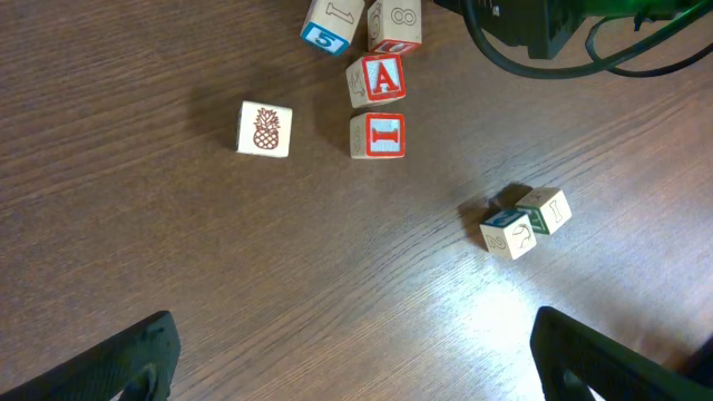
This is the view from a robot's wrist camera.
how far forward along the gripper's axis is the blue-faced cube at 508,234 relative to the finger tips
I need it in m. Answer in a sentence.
Measured along the approach axis, the fingertips are short of the blue-faced cube at 508,234 by 0.183 meters.
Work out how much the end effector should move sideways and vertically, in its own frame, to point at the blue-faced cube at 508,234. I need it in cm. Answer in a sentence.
The sideways and vertical offset from the gripper's axis to the blue-faced cube at 508,234 is 12.4 centimeters right and 8.2 centimeters down.
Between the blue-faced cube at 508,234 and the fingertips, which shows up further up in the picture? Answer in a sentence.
In the picture, the blue-faced cube at 508,234 appears further up.
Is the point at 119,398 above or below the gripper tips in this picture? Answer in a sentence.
In the picture, the point at 119,398 is below the gripper tips.
